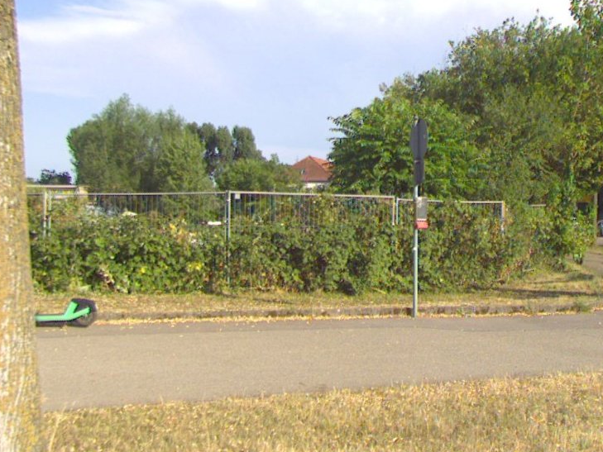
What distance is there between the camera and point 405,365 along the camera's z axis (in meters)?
7.79

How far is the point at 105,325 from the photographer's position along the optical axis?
989 cm

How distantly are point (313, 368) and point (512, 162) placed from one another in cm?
1529

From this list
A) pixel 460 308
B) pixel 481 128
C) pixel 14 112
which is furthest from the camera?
pixel 481 128

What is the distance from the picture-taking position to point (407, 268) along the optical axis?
16772 millimetres

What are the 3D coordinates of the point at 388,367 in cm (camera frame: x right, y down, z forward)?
(83, 129, 771)

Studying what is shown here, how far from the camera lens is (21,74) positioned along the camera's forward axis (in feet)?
12.6

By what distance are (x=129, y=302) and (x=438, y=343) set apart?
219 inches

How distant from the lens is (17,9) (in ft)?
12.7

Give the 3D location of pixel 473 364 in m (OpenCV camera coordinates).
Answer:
(1.69, 1.31, 7.90)

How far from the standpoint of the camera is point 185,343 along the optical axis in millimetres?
8796

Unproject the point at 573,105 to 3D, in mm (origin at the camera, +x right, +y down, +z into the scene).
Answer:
(7754, -3307, 22927)

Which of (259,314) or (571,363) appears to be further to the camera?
(259,314)

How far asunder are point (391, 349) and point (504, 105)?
13.6 m

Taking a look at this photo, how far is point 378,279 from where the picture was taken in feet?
53.7

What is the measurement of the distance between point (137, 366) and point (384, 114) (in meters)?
12.7

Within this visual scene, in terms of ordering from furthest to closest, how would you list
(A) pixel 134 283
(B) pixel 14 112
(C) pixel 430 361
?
(A) pixel 134 283 > (C) pixel 430 361 > (B) pixel 14 112

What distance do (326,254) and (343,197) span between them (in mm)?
3792

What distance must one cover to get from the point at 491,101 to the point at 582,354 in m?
14.9

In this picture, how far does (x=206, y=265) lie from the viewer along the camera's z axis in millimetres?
16047

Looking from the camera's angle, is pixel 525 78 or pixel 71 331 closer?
pixel 71 331

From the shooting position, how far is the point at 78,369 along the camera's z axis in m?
7.43

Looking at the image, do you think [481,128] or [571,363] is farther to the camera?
[481,128]
